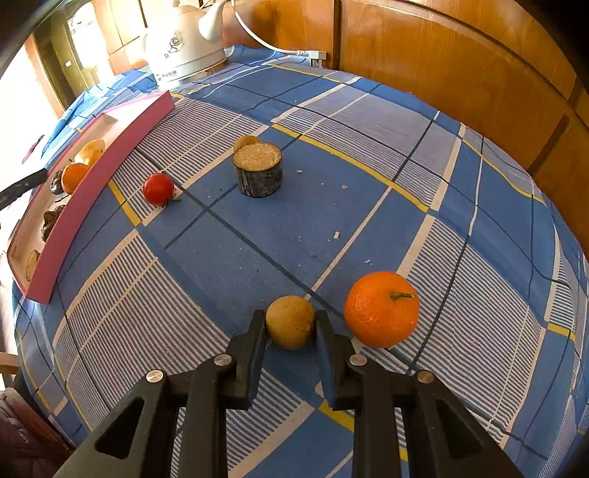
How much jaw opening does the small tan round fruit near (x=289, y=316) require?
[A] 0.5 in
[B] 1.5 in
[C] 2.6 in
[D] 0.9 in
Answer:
D
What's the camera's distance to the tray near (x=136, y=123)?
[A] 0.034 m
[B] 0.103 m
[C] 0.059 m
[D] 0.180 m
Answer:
D
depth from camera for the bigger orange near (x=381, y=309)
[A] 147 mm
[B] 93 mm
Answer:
B
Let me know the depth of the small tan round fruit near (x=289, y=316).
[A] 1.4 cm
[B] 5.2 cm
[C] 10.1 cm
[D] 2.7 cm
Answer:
C
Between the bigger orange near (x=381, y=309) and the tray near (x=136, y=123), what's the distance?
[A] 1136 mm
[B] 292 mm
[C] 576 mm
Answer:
B
